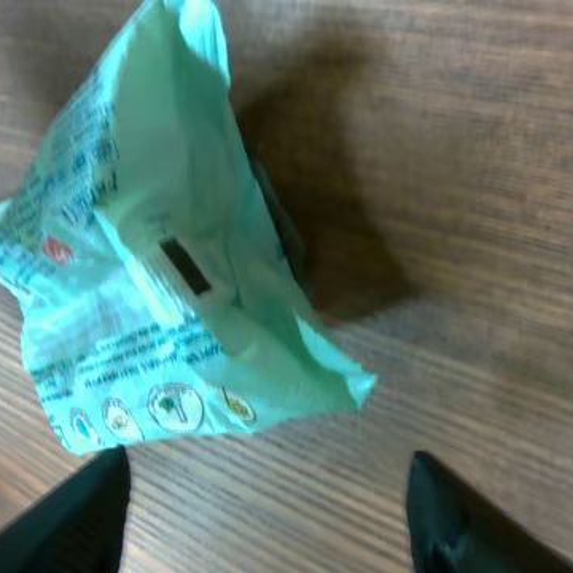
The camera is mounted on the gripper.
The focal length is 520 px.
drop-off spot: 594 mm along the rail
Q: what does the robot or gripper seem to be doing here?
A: it looks like the gripper is reaching toward a crumpled packet, probably to pick it up.
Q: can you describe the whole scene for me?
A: a crumpled light teal packet with printed text and a row of small round logos sits on a brown wood-grain surface. two dark gripper tips poke in from the bottom edge, and there's a dark shadow beside the packet.
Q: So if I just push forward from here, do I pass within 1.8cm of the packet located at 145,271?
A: no
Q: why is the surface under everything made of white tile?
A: it isn't white tile, it's a brown surface with a wood-grain look.
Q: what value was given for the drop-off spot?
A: the drop-off spot is at 594 mm along the rail.
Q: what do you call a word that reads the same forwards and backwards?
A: it's called a palindrome, like 'level'.
